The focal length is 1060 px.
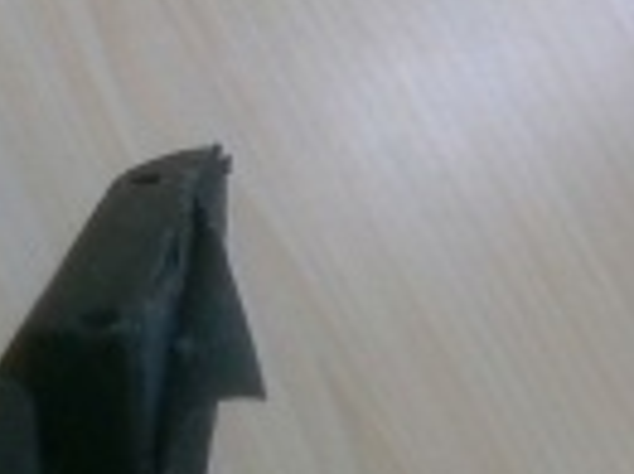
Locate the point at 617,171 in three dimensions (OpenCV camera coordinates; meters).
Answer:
(0.108, -0.024, 0.372)

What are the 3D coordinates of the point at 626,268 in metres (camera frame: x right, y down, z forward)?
(0.105, 0.010, 0.354)

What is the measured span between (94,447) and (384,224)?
0.214 meters

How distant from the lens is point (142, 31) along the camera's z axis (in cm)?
25.3

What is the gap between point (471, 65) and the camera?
1.109ft

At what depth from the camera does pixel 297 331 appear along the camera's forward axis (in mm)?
251

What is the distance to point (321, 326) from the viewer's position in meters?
0.256

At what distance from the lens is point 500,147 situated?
332 millimetres

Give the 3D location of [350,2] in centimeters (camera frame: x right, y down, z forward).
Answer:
(1.0, -7.0, 30.9)

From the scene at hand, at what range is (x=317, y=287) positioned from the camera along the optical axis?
0.853 ft

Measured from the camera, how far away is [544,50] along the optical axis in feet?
1.219

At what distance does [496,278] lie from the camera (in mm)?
306

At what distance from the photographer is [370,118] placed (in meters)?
0.295
